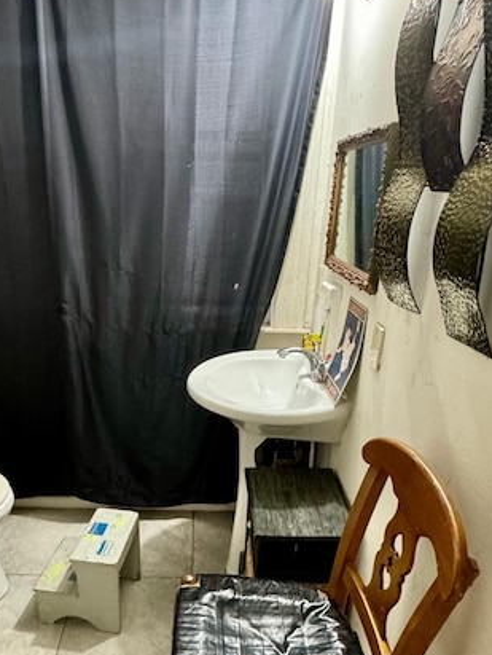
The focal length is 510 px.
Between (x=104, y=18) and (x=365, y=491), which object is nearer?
(x=365, y=491)

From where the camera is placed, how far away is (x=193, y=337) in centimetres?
209

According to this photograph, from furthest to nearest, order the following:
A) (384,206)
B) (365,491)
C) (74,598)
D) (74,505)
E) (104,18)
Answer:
(74,505) > (104,18) > (74,598) > (384,206) > (365,491)

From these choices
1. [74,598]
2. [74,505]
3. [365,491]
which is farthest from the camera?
[74,505]

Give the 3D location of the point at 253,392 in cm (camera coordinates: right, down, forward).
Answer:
(1, 26, 191)

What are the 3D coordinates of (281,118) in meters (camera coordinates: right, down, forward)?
(0.10, -0.73, 1.98)

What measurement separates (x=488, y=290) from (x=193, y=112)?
140cm

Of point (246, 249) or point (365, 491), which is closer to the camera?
point (365, 491)

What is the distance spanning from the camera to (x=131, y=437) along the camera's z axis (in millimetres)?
2156

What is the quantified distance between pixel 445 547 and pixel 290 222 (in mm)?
1486

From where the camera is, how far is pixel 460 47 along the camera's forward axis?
0.99m

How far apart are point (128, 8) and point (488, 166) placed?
1.54 metres

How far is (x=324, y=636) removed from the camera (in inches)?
40.5

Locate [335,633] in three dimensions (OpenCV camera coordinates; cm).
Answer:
(18, 65, 103)

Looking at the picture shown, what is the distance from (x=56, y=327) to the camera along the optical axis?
6.73 feet

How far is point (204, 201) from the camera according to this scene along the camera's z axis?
2.01m

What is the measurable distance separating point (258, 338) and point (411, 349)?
0.99 meters

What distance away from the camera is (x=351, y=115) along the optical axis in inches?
72.5

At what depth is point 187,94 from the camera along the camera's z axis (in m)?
1.95

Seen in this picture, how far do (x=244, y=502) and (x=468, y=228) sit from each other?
117 cm

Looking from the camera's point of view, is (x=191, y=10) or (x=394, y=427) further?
(x=191, y=10)

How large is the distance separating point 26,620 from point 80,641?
0.23 metres

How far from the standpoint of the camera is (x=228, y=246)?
204 cm
